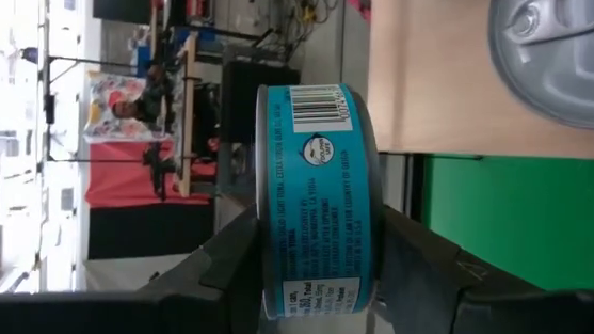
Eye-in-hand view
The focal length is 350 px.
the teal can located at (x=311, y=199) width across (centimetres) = 3.2
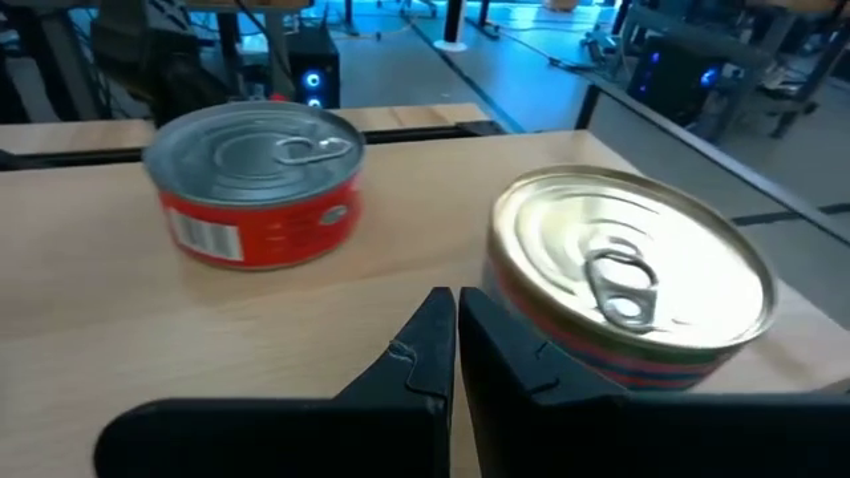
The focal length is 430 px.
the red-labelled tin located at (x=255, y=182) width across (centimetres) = 7.0
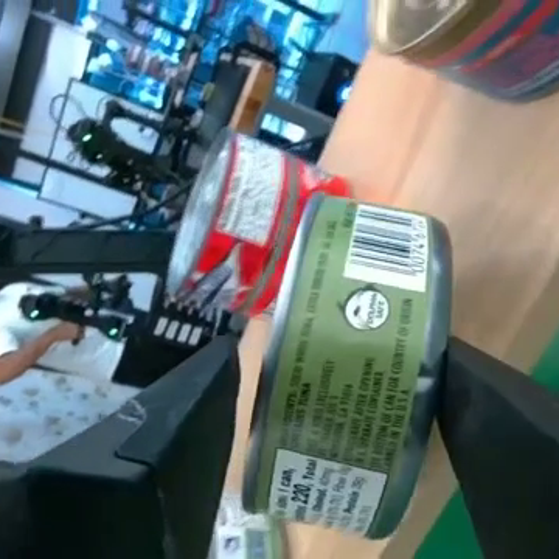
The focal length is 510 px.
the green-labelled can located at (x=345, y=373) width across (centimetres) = 3.3
